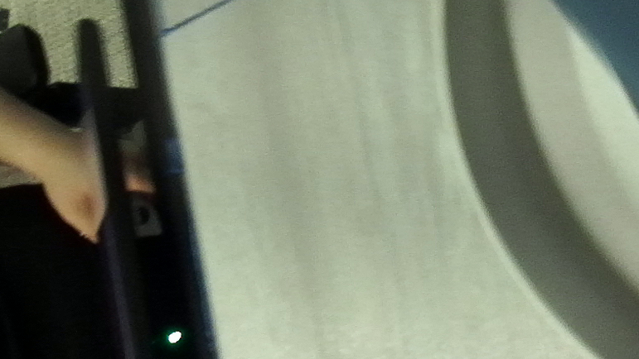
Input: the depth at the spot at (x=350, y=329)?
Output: 342mm
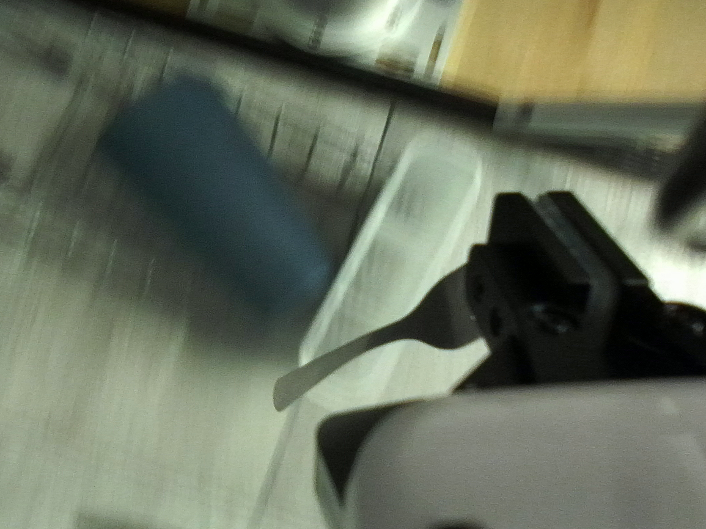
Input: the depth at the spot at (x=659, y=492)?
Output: 76mm
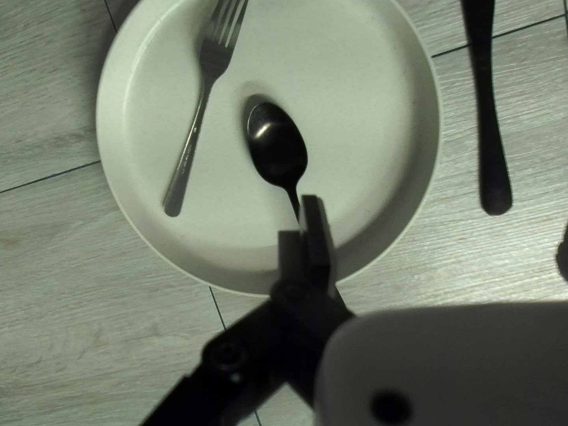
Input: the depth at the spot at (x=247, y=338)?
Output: 103mm
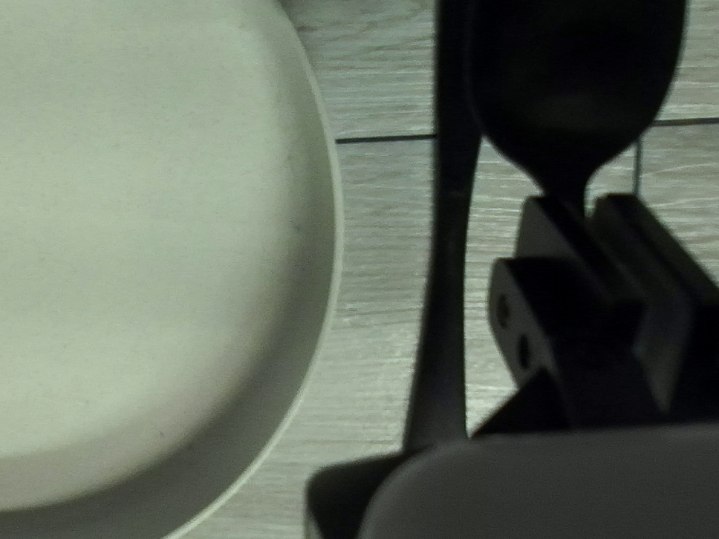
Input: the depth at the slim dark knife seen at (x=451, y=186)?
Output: 262mm
